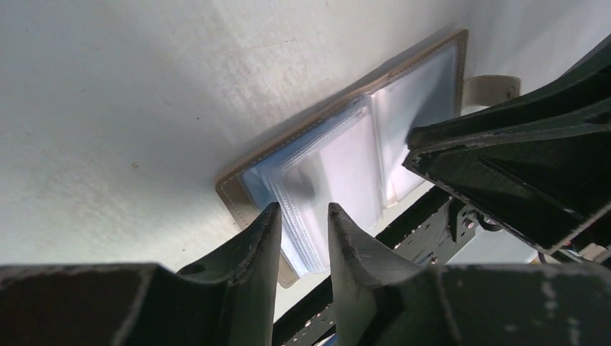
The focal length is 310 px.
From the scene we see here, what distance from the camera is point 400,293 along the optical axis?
43 mm

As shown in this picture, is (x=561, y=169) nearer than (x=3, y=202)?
No

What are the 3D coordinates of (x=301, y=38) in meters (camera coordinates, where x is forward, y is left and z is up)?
(0.125, 0.002, 0.055)

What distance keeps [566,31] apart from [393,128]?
0.19 m

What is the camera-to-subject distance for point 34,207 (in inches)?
4.06

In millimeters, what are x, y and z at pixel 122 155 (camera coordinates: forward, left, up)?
(110, 66, 7)

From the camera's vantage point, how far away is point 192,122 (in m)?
0.12

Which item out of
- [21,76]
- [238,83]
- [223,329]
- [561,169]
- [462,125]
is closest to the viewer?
[223,329]

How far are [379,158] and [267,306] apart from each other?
114 mm

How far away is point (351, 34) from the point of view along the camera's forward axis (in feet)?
0.45

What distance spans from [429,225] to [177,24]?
0.26m

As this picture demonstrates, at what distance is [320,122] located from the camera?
0.493ft

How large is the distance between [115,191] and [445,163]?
15.2cm

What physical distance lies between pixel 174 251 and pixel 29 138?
0.241 ft

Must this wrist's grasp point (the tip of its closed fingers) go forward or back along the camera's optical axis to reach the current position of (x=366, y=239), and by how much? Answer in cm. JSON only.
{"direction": "back", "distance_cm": 5.2}

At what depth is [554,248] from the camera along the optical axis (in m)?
0.14

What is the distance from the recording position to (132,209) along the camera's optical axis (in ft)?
0.40

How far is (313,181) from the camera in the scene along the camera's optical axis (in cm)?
15.8

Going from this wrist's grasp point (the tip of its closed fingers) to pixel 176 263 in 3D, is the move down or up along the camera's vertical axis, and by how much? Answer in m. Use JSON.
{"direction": "down", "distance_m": 0.025}

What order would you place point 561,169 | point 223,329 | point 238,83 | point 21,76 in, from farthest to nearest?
point 561,169 → point 238,83 → point 21,76 → point 223,329

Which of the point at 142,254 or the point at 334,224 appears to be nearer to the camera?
the point at 334,224

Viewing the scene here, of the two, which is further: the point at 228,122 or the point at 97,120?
the point at 228,122

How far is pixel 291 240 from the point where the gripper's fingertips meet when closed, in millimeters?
28

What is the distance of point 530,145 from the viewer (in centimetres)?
14.4

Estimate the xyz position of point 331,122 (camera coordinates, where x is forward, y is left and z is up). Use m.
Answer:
(0.151, -0.012, 0.025)

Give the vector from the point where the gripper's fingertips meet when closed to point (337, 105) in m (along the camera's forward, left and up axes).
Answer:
(0.004, -0.017, 0.052)

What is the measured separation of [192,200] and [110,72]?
0.06 metres
